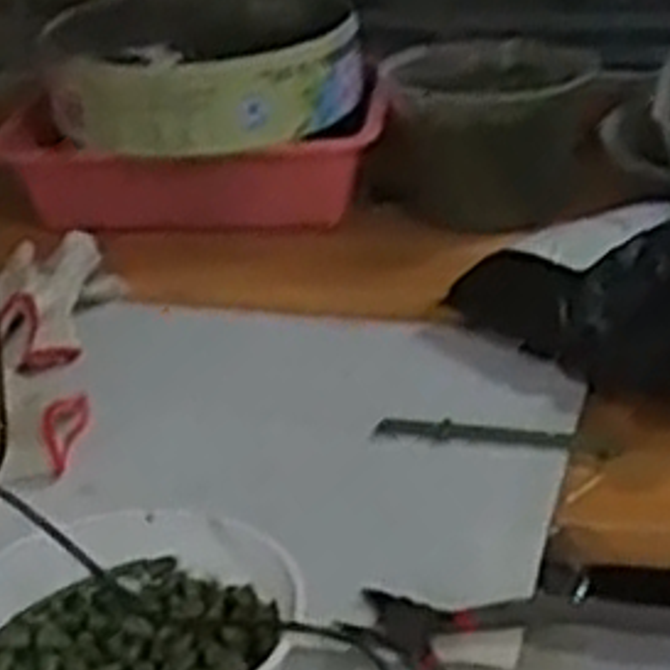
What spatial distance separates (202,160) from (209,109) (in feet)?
0.157

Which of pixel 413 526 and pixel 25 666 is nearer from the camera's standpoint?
pixel 25 666

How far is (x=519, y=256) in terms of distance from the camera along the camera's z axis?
3.298 ft

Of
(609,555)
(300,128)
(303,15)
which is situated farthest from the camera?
(303,15)

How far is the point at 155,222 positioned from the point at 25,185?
106 millimetres

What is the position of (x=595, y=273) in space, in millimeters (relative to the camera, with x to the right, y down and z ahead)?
(167, -39, 960)

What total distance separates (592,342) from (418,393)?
4.60 inches

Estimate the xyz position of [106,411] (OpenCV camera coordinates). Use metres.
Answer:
(-0.140, 0.047, 0.938)

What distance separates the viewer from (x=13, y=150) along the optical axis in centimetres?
121.3

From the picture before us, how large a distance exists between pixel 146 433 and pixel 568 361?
10.75 inches

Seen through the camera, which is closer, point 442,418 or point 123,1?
point 442,418

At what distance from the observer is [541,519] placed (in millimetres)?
832

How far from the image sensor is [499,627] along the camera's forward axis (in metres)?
0.748

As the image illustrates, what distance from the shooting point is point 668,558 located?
809mm

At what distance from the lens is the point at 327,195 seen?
1192 millimetres

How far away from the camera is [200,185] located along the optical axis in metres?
1.198

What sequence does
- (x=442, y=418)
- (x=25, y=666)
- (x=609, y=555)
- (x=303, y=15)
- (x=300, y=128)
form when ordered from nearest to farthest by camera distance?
(x=25, y=666)
(x=609, y=555)
(x=442, y=418)
(x=300, y=128)
(x=303, y=15)

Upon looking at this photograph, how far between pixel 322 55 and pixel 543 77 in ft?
0.612

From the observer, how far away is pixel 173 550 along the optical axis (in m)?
0.754

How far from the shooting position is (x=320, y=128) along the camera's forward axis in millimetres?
1183

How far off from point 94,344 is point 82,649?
0.324 metres

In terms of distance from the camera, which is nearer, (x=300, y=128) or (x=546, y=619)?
(x=546, y=619)

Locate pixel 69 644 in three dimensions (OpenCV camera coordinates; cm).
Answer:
(-12.5, 14.6, 72.2)
